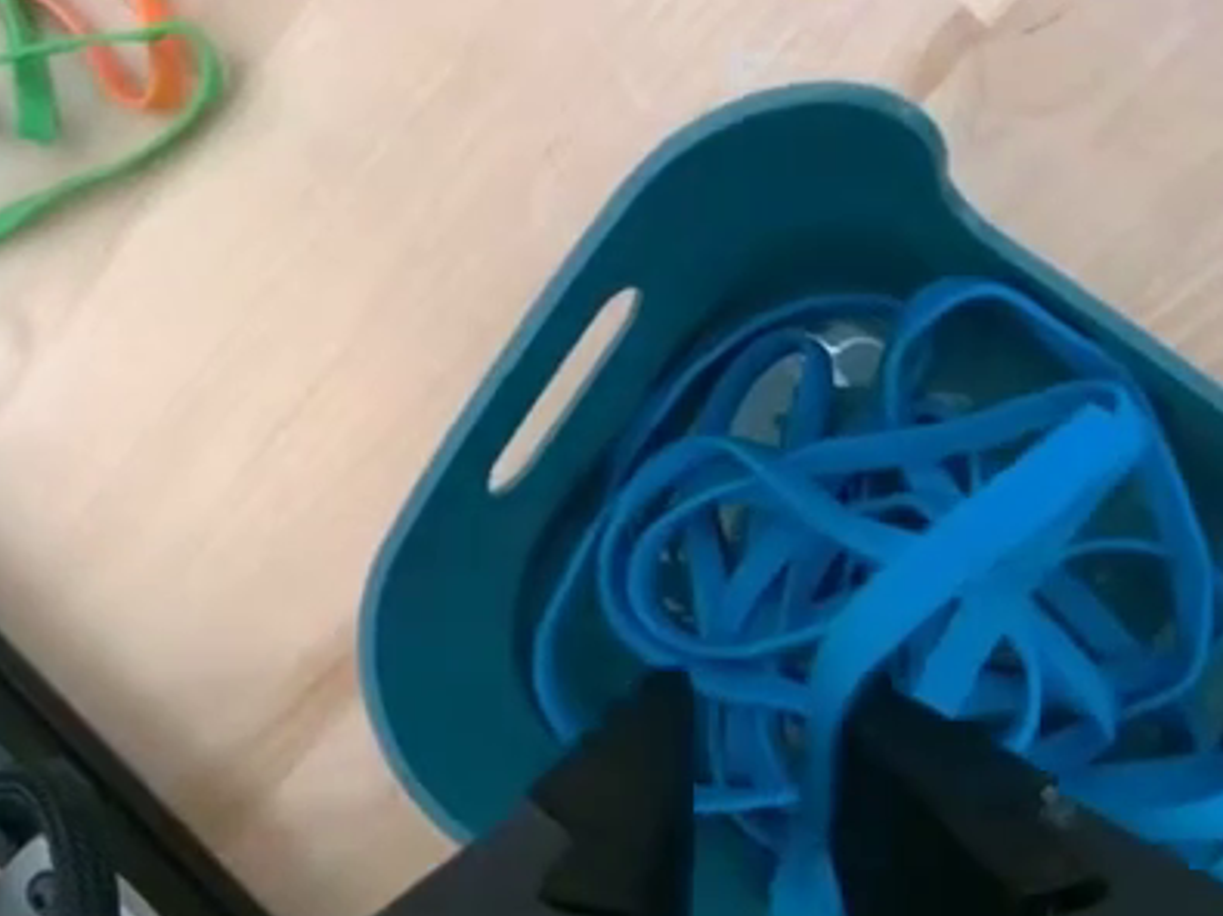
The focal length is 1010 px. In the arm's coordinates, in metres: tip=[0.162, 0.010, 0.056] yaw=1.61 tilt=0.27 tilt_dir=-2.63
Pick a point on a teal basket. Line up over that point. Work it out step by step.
Teal basket: pixel (791, 205)
Going straight down, the gripper lands at: (754, 651)
Offset right in the image ≈ 0.004 m
Offset up in the image ≈ 0.061 m
Image right, in the arm's axes = (cos(yaw), sin(yaw)) = (cos(1.61), sin(1.61)) = (-0.039, 0.999)
Image up, in the arm's axes = (-sin(yaw), cos(yaw)) = (-0.999, -0.039)
Move = offset right * image right + offset up * image up = 0.004 * (-0.039, 0.999) + 0.061 * (-0.999, -0.039) = (-0.061, 0.002) m
Goal = tip + move = (0.162, 0.010) + (-0.061, 0.002) = (0.101, 0.012) m
Distance to move = sqrt((-0.061)^2 + 0.002^2) = 0.061 m
Already lined up (within 0.02 m)? 0.061 >= 0.02, so no
